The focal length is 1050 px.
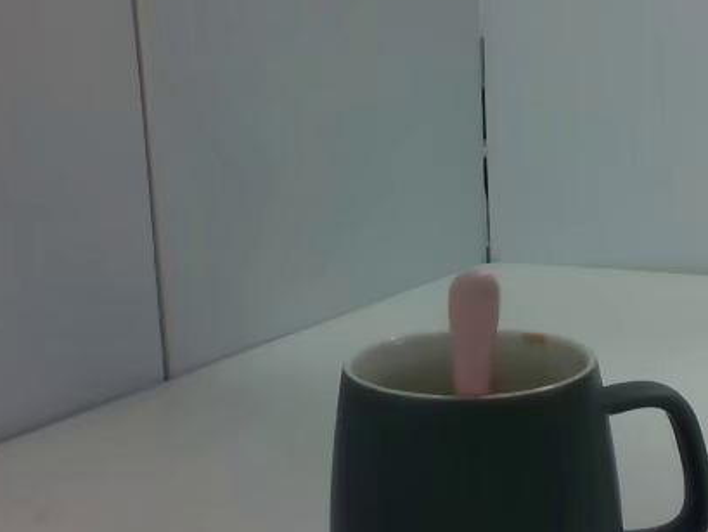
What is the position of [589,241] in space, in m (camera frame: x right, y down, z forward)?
(0.204, -0.021, 0.912)

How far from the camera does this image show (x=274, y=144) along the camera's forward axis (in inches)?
28.13

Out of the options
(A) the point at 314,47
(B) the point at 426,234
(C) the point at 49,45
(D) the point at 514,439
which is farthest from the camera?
(B) the point at 426,234

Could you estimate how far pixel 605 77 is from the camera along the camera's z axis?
870 millimetres

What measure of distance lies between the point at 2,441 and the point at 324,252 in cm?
28.4

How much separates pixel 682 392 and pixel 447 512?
11.69 inches

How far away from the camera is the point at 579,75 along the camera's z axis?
884 mm

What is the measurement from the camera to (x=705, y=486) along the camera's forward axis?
1.130 ft

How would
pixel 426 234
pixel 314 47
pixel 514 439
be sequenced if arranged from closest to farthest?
pixel 514 439 → pixel 314 47 → pixel 426 234

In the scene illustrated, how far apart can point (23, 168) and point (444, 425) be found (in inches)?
13.18

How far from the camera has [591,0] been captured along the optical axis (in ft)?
2.832

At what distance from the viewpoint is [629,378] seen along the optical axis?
1.948ft

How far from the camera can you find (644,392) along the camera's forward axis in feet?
1.102

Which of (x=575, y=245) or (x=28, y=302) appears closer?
(x=28, y=302)

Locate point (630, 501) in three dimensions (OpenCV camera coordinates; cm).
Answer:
(11.3, 9.6, 43.1)

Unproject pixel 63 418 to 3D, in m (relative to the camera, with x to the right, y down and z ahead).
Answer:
(-0.161, 0.084, 0.589)

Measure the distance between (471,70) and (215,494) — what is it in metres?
0.552

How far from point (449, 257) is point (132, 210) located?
36.5 cm

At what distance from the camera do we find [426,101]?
34.03 inches

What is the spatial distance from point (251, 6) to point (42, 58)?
0.171 metres

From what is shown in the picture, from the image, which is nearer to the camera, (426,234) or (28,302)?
(28,302)

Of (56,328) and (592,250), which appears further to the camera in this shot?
(592,250)

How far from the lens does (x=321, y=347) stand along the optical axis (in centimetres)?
70.9
